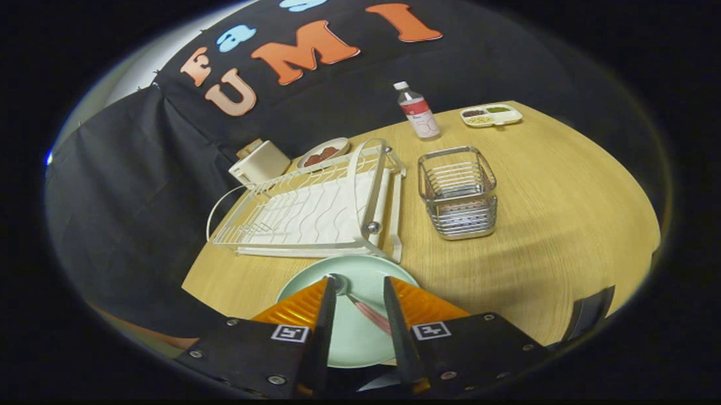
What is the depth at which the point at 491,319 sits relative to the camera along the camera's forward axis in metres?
0.07

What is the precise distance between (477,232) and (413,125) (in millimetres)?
330

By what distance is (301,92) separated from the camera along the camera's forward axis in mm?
683

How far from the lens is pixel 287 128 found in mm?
821

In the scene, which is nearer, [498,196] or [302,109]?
[498,196]

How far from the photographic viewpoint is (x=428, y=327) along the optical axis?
0.240 feet

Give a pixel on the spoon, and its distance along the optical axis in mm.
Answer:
(362, 307), 225 mm

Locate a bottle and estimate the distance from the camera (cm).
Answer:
[418,110], 41.3 cm

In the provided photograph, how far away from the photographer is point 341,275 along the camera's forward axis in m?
0.28

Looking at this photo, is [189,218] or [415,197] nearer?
[415,197]

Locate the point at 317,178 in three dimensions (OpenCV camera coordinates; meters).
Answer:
(-0.118, -0.075, 0.582)

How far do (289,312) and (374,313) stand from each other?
150 millimetres

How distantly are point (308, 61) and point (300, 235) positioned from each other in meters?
0.66

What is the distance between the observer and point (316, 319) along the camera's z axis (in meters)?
0.09

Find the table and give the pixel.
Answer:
[555,226]

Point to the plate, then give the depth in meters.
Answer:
(362,277), 0.265 meters

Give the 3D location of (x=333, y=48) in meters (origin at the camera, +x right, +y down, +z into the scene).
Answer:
(-0.078, -0.588, 0.530)

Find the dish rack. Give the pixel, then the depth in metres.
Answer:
(310,208), 0.466 metres

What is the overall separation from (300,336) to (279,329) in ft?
0.03

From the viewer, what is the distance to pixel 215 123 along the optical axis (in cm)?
83.4

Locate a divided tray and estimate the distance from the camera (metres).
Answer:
(490,115), 0.410 metres

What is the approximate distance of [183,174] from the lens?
826 millimetres

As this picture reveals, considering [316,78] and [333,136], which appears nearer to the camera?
[316,78]
